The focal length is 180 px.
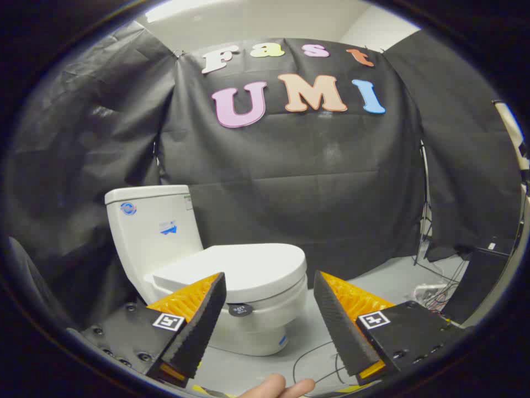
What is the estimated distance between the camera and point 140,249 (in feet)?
1.367

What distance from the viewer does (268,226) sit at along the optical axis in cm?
84.0

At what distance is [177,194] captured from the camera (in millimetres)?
640

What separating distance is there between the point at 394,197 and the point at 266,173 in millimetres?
680

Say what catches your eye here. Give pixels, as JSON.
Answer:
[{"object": "bowl", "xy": [258, 320]}, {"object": "toilet lid", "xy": [241, 268]}]

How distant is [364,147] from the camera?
2.532 ft

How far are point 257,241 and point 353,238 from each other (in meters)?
0.478

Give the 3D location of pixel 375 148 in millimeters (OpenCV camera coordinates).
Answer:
(554, -306, 764)

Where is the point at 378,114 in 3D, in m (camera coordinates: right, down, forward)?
(0.617, -0.551, 0.751)

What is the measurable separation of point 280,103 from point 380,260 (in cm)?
111.8

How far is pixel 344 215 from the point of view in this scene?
80.0cm

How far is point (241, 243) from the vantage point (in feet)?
2.798

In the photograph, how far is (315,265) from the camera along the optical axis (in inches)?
32.79

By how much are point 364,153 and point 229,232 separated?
2.623 feet

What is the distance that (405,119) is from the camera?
0.738m
